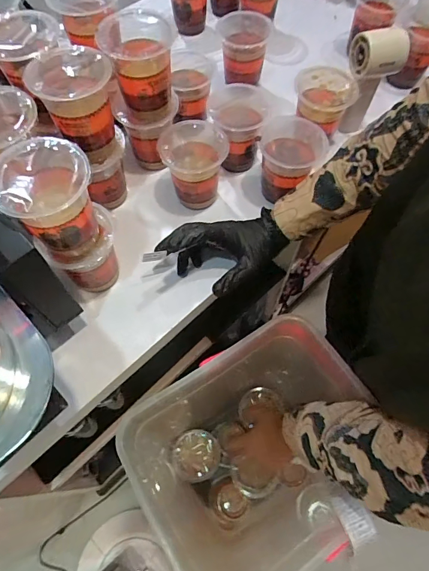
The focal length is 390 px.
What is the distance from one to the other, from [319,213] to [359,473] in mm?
300

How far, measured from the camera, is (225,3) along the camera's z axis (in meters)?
0.757

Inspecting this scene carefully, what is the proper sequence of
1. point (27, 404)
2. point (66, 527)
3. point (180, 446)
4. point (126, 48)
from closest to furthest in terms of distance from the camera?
point (27, 404) → point (126, 48) → point (180, 446) → point (66, 527)

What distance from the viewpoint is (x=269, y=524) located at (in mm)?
748

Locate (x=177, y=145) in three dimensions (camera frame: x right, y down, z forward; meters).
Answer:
(-0.052, -0.197, 0.543)

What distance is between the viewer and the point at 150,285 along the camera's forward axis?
527 mm

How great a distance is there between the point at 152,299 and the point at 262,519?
0.537 meters

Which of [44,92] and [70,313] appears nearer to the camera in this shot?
[44,92]

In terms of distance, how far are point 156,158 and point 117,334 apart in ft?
0.899

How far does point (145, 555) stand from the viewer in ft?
3.575

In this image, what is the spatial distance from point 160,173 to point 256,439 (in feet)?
1.601

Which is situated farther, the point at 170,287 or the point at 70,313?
the point at 170,287

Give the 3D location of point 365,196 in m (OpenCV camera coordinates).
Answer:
(0.179, -0.106, 0.457)

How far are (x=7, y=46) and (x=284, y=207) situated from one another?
0.368 meters

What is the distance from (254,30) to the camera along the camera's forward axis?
1.991ft

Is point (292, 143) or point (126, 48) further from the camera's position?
point (292, 143)

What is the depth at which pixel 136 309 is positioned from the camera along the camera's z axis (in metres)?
0.511

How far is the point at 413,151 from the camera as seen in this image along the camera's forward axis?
402 millimetres

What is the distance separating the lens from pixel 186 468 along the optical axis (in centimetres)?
73.5

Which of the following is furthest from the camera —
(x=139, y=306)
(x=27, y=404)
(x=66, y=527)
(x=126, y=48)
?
(x=66, y=527)

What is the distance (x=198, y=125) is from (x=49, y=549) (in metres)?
1.238

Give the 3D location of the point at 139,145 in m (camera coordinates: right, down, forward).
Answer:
(-0.109, -0.204, 0.560)

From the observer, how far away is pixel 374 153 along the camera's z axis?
1.395ft
